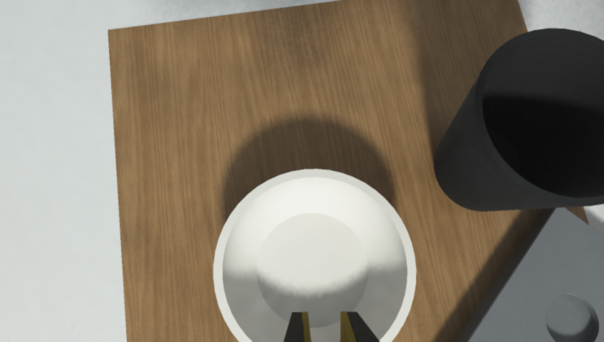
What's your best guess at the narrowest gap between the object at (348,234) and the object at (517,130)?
3.3 centimeters
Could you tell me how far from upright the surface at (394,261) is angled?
25°
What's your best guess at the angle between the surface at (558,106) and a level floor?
82°
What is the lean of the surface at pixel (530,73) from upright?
8°
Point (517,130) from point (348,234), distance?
10.7 centimeters
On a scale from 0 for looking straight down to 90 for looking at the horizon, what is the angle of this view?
14°
